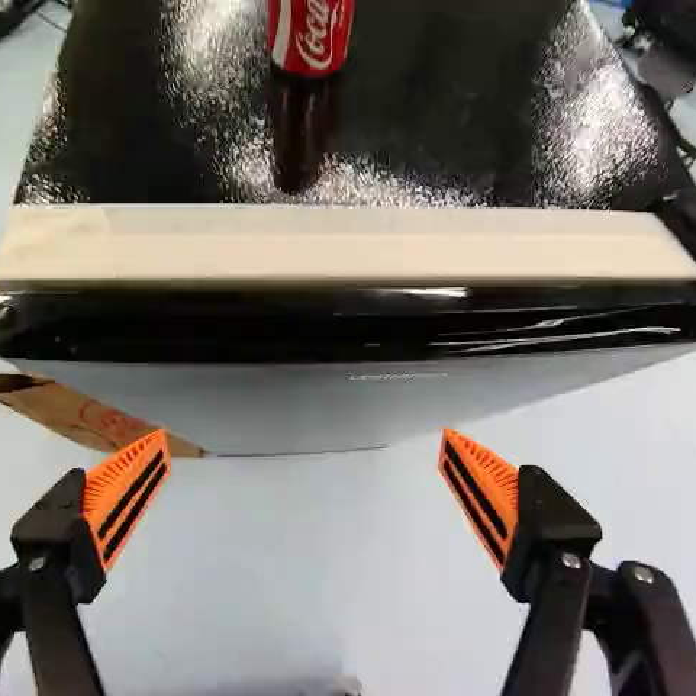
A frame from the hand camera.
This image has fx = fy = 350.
Longest visible extent of the pale strip at (60, 242) in cm? Roughly is fine. Leave out the unit. 42
From the camera, how far is the pale strip at (60, 242) in cm? Roughly is fine. Leave out the unit. 19
What distance is the red can from the camera at in cm? Roughly is fine. Leave out the unit. 22
